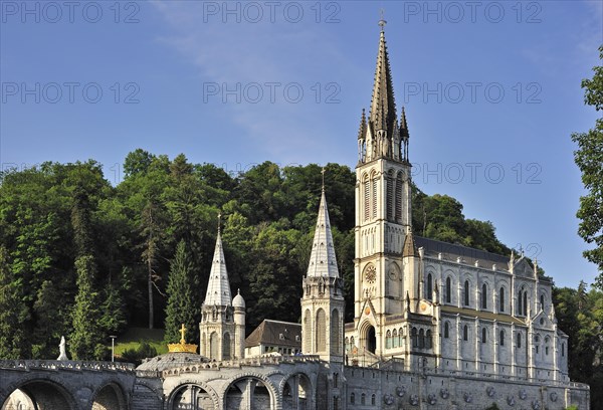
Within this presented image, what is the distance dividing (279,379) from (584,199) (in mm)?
39218

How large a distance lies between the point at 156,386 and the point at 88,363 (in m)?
7.78

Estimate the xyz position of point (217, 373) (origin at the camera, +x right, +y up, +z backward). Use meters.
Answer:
(-6.12, -12.28, -78.62)

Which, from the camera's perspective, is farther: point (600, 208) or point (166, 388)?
point (166, 388)

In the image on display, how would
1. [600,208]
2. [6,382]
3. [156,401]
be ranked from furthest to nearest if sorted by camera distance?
[156,401] > [6,382] > [600,208]

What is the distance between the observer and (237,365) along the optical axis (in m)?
78.4

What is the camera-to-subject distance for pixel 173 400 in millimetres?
79438

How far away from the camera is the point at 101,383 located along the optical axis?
73.0 meters

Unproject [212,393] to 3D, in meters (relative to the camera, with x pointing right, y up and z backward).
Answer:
(-6.45, -13.67, -78.19)

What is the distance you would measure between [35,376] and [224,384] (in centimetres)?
1512

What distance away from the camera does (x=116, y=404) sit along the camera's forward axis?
76.1 meters

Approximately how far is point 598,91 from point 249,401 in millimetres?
42435

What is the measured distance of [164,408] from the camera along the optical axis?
7919cm

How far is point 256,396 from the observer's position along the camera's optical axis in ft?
258

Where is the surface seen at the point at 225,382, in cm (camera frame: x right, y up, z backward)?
(-550, -1285, -7806)

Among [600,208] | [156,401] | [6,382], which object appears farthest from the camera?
[156,401]

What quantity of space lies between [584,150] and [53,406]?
41.9 m

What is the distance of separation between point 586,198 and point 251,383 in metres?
40.1

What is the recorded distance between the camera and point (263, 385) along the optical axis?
78.9 meters

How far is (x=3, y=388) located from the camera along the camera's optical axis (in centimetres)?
6612

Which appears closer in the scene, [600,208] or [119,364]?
[600,208]

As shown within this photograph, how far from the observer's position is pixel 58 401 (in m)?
70.9
